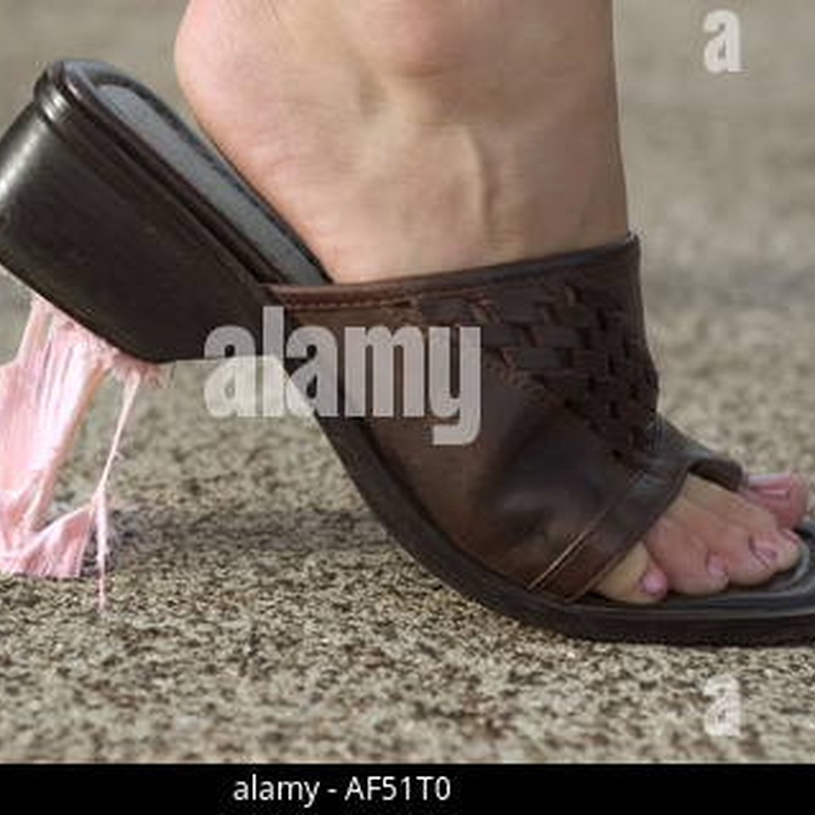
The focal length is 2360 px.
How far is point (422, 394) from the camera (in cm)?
57.6
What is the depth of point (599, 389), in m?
0.577
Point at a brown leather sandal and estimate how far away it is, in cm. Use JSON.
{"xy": [532, 323], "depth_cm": 57.2}
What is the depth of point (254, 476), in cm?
69.3
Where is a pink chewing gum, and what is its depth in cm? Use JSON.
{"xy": [37, 453], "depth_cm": 61.0}
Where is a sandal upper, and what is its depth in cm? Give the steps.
Position in the image: (532, 410)
Edge pixels: (379, 282), (650, 522)
Span in pixels = √((650 - 379)² + (522 - 282)²) = 362 px
True span ≈ 8.8 cm
Distance = focal length · true span / span in pixels = 2360 · 8.8 / 362 = 57.4 cm
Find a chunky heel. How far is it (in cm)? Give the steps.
Position in the image: (126, 220)
Edge pixels: (3, 136), (261, 312)
Span in pixels = √((261 - 3)² + (312 - 136)²) = 312 px
True span ≈ 7.7 cm
Distance = focal length · true span / span in pixels = 2360 · 7.7 / 312 = 58.2 cm
